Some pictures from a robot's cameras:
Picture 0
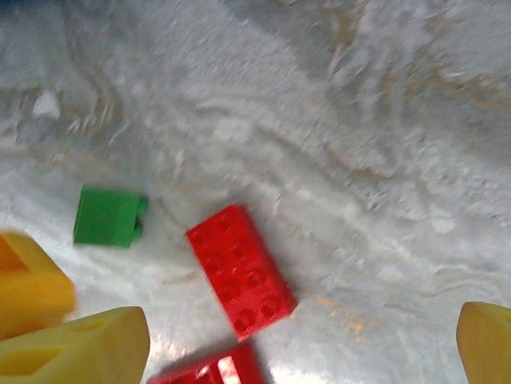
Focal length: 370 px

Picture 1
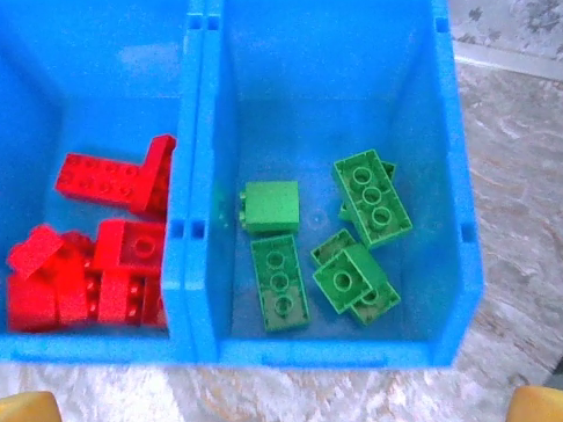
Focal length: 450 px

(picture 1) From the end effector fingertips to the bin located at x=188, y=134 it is 19 centimeters.
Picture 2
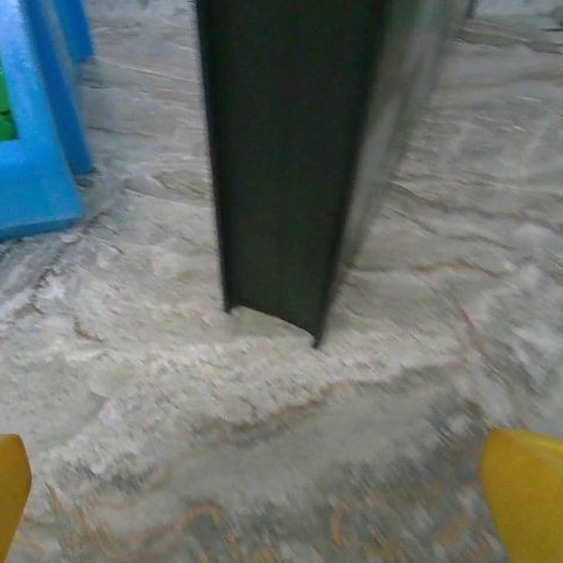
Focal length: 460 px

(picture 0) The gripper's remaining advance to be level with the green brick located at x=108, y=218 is 11 centimeters.
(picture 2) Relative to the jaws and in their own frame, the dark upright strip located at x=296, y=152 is 1 centimeter to the right, 5 centimeters up and 6 centimeters forward.
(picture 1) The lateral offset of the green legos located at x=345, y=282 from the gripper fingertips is 4 centimeters to the right.
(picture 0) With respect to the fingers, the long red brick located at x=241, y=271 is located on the left.
